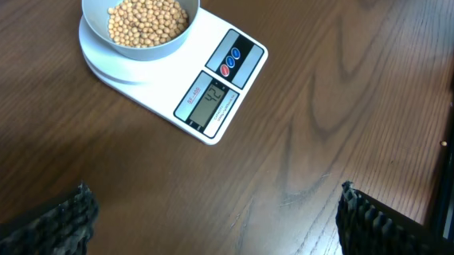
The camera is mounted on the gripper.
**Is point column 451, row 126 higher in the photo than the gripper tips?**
yes

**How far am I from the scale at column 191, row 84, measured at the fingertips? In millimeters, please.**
228

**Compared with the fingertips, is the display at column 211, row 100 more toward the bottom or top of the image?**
top

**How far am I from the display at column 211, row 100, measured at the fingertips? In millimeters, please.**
222

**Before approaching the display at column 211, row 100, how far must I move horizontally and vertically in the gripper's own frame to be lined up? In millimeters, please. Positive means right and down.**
-9, 53

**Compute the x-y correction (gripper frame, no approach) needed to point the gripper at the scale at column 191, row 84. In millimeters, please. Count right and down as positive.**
-33, 36

